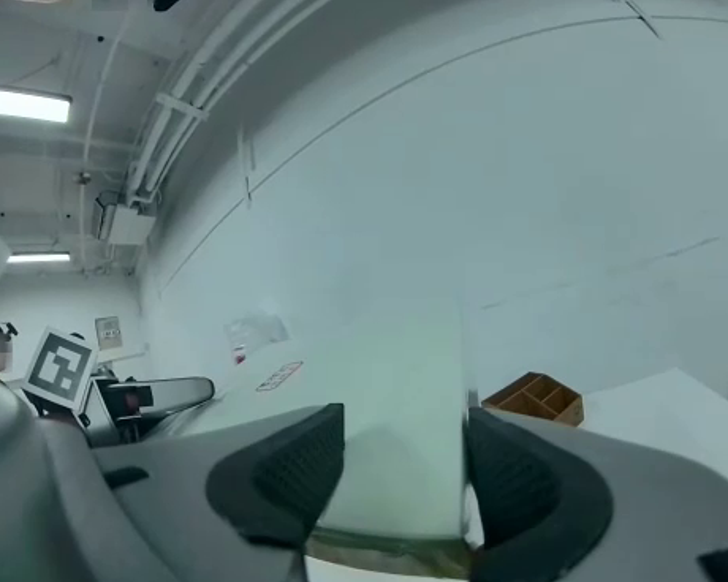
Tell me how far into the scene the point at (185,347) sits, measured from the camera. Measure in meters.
2.480 m.
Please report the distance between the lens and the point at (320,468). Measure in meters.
0.081 m.
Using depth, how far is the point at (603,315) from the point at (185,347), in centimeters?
349.8 cm.
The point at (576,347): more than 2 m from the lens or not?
Nope.
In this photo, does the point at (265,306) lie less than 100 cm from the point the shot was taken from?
Nope.
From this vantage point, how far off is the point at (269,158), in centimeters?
142.6 cm.
